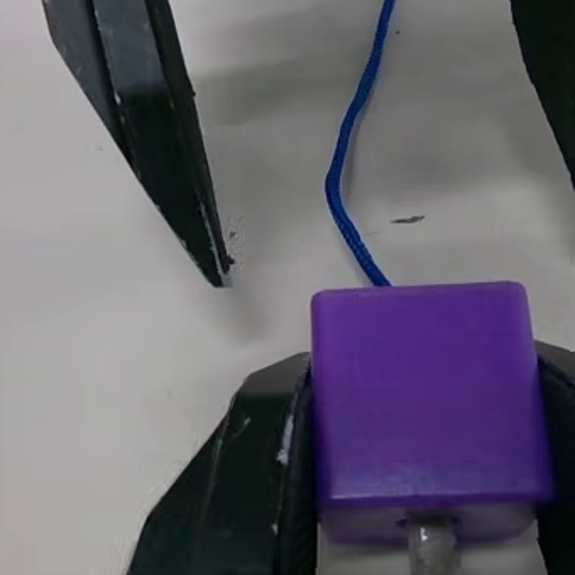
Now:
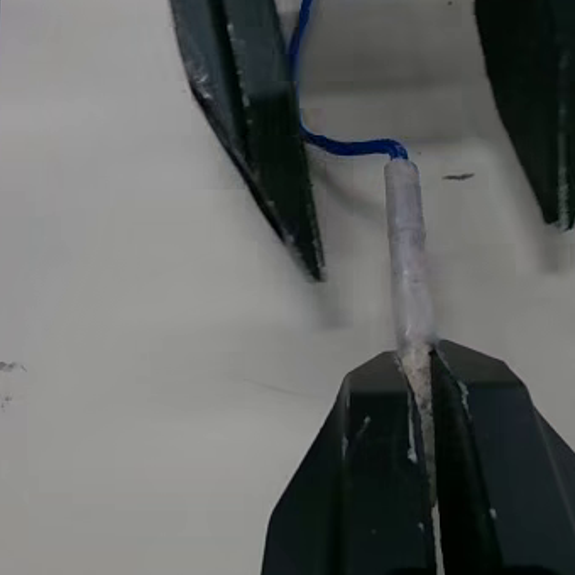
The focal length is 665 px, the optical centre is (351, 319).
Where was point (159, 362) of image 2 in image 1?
[78, 446]
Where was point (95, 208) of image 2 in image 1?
[13, 274]
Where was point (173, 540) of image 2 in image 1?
out of view
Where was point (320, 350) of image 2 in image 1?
hidden
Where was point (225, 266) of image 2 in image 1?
[153, 332]
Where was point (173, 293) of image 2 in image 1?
[95, 365]
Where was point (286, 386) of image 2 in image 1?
hidden
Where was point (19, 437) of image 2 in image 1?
out of view
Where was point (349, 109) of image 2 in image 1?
[290, 151]
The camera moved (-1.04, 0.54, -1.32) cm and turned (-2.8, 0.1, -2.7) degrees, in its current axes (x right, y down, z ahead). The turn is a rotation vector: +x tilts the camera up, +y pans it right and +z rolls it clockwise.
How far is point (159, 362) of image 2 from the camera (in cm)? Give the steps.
In image 1: (78, 446)
Lens distortion: small
With the camera's turn undone = (78, 446) rotated by (2.8, -0.1, 2.7) degrees = (74, 400)
Disparity in x = 74 - 159 = -85 px
Pixels from centre = 74 - 351 = -277 px
Depth = (focal length × move right - pixels from centre × move ahead) / disparity = (665 × (-1.04) - (-277) × (-1.32)) / (-85) = (-691.6 - 365.64) / (-85) = -1057.24 / (-85) = 12.4 cm
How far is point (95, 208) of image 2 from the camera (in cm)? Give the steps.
In image 1: (13, 274)
Lens distortion: small
With the camera's turn undone = (13, 274) rotated by (2.8, -0.1, 2.7) degrees = (13, 225)
Disparity in x = 13 - 95 = -82 px
Pixels from centre = 13 - 351 = -338 px
Depth = (focal length × move right - pixels from centre × move ahead) / disparity = (665 × (-1.04) - (-338) × (-1.32)) / (-82) = (-691.6 - 446.16) / (-82) = -1137.76 / (-82) = 13.9 cm
